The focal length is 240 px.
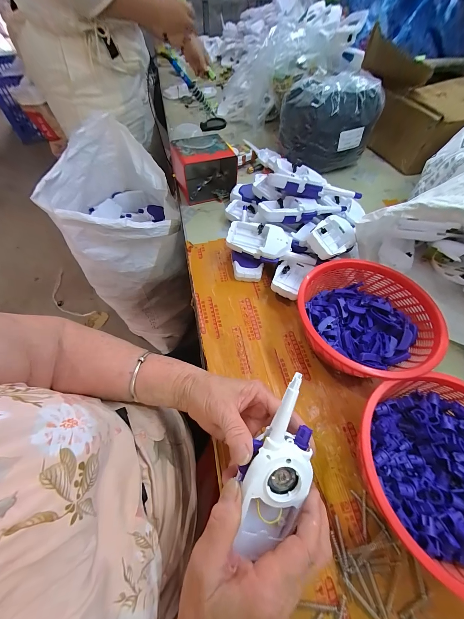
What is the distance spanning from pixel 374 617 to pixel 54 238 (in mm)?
1680

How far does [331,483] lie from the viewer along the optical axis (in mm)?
282

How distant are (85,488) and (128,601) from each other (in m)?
0.096

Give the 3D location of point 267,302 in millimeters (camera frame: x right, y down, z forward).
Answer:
(62, -12, 423)

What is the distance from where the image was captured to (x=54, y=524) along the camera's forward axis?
15.8cm

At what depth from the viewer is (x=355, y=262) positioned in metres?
0.374

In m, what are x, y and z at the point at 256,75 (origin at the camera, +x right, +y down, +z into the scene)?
(0.062, -0.593, 0.615)

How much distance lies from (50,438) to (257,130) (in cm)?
95.4

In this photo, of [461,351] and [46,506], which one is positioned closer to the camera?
[46,506]

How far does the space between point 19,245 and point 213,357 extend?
5.451 ft

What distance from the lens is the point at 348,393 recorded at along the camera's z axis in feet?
1.109

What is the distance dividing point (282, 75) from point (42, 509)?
902mm

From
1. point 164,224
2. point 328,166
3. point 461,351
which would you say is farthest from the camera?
point 328,166

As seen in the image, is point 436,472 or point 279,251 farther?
point 279,251

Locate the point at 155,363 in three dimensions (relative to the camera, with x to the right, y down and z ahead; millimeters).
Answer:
(-92, 66, 293)

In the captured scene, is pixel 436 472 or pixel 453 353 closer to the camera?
pixel 436 472

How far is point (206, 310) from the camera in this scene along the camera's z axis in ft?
1.335

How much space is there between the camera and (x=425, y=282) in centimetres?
45.5

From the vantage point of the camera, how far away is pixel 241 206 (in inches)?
21.08

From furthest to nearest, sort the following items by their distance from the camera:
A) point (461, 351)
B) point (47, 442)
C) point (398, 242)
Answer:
point (398, 242) → point (461, 351) → point (47, 442)

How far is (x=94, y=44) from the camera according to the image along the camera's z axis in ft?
1.784

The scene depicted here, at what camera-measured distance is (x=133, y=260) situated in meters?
0.591

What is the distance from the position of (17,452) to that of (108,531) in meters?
0.106
